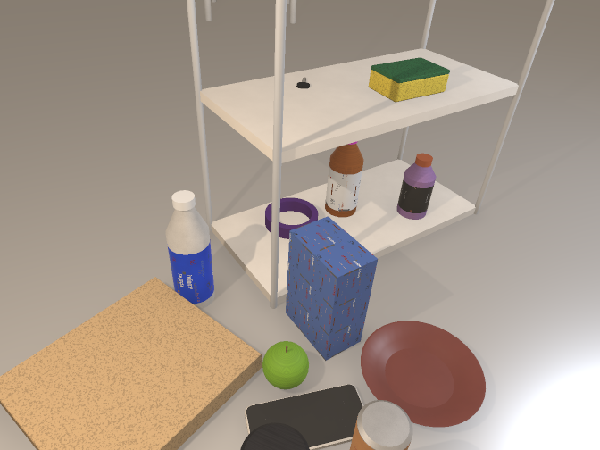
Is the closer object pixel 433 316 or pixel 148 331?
pixel 148 331

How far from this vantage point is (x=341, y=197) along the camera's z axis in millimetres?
862

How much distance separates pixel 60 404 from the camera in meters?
0.54

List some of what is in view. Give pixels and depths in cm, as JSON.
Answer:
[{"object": "phone", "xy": [312, 414], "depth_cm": 57.0}, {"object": "bottle", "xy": [190, 251], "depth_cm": 63.2}, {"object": "sponge", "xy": [408, 79], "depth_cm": 68.3}]

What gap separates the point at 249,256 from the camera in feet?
2.58

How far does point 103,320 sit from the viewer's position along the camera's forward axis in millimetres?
640

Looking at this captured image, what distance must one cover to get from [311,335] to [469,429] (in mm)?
234

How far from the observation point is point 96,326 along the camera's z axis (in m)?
0.63

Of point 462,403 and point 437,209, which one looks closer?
point 462,403

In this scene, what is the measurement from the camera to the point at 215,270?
77.6cm

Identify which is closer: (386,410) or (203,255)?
(386,410)

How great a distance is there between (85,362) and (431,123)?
1067mm

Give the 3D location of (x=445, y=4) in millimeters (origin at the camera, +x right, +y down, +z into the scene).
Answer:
(809, -1227, 2552)

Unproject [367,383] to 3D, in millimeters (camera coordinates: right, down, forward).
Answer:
(88, 206, 594)

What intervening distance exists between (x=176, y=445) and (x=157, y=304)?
20.7 centimetres

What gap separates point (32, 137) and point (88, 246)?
1.603 ft

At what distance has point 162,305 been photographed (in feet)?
2.19

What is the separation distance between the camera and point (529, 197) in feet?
3.32
